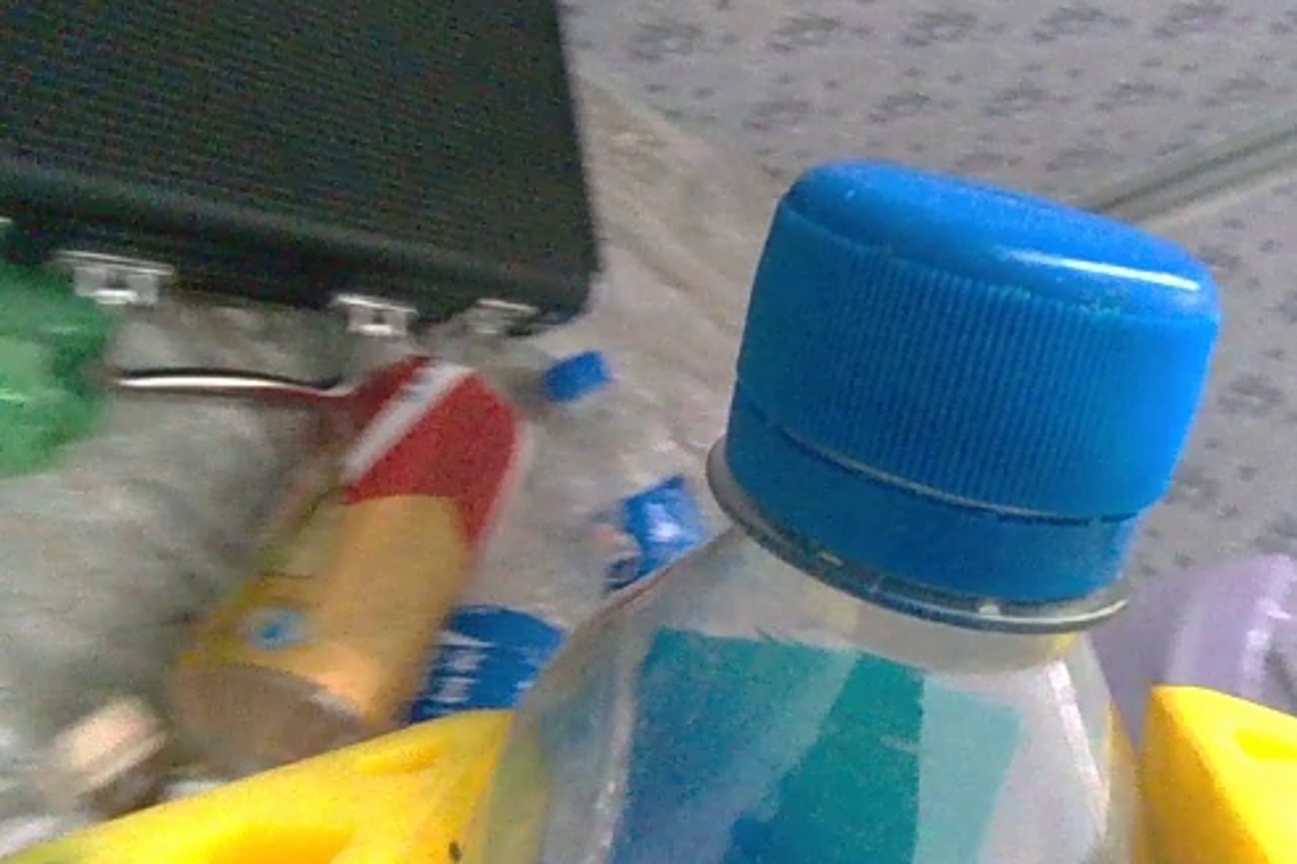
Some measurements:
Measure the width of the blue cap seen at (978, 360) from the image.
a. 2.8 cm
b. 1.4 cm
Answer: a
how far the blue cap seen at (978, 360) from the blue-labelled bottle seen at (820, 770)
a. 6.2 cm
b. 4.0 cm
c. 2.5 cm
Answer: c
